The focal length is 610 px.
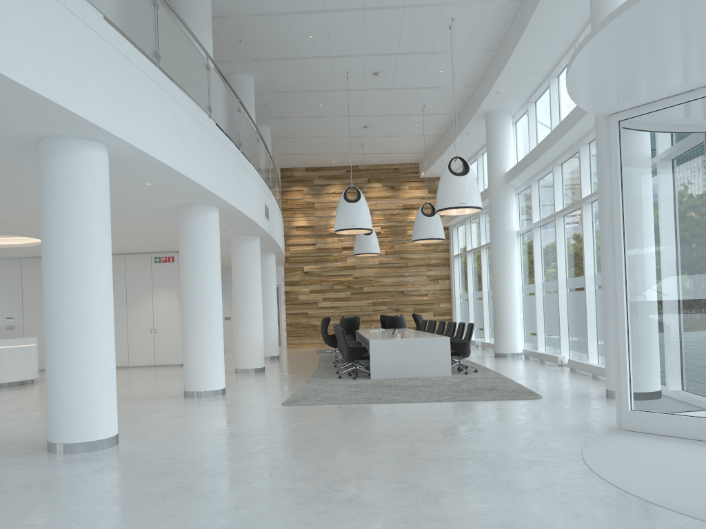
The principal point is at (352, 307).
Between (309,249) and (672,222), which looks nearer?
(672,222)

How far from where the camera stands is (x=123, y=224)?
11556 millimetres

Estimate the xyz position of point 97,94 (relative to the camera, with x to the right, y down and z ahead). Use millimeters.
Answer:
(-2388, -1985, 5715)

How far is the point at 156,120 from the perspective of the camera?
6.98 metres

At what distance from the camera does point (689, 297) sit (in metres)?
5.53

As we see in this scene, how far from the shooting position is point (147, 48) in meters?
6.92

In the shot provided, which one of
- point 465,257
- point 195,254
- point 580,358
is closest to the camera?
point 195,254

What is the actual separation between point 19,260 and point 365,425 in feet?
44.4

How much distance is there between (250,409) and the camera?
8.32 m

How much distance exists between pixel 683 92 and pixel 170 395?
27.3ft

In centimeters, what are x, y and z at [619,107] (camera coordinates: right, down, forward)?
(254, -190, 582)

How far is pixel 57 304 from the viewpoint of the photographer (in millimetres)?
5954

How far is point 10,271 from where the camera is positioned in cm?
1650

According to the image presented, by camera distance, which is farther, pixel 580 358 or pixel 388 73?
pixel 388 73

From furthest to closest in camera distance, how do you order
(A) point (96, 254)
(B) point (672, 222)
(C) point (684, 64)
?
(A) point (96, 254), (B) point (672, 222), (C) point (684, 64)

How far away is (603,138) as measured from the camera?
8056 mm

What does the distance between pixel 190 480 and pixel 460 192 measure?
7.93m

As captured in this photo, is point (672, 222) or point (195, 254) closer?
point (672, 222)

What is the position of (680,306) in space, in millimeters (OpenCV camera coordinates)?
(2998, 0, 5591)

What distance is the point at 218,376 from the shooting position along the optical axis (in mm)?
9883

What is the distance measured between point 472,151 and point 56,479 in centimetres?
1668

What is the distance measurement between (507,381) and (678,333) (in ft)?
15.3

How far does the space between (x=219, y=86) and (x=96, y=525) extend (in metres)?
7.66
